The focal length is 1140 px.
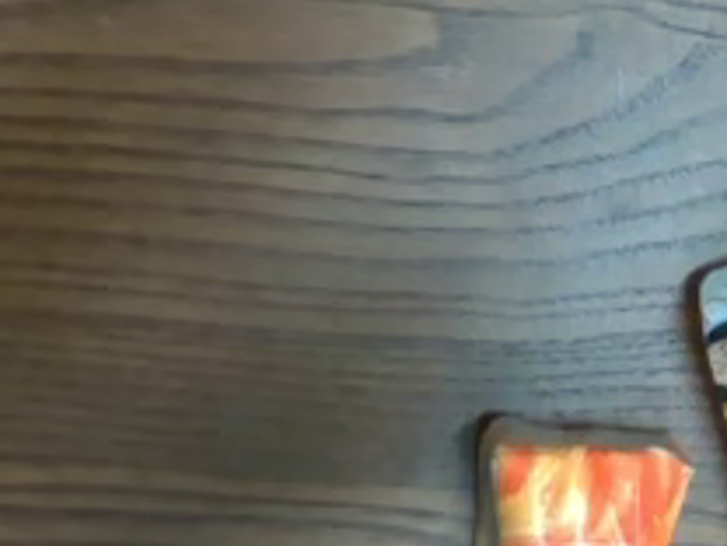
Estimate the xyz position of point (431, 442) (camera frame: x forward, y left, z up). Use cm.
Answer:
(29.7, -1.8, -4.5)

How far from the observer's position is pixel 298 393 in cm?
29.7

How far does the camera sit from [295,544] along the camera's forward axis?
29.9cm

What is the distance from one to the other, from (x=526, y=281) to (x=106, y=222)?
4.25 inches

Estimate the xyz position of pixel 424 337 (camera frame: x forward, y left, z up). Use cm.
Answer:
(29.5, -1.6, -1.7)

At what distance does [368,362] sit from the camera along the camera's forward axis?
0.970 ft

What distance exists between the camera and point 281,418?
0.974 feet

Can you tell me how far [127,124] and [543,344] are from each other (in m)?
0.119

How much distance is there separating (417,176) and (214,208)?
5.2 cm

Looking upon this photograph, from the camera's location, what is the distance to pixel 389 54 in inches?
11.46

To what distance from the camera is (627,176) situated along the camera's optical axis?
11.49 inches

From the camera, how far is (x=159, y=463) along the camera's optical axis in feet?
0.978

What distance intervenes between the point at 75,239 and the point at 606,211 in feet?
0.445

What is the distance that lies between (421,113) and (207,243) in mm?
63

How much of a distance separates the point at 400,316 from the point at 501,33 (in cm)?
7.6

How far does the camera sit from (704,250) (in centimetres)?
29.3

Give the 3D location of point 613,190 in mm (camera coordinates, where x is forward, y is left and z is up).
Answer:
(292, -65, 21)

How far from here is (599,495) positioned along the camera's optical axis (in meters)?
0.267
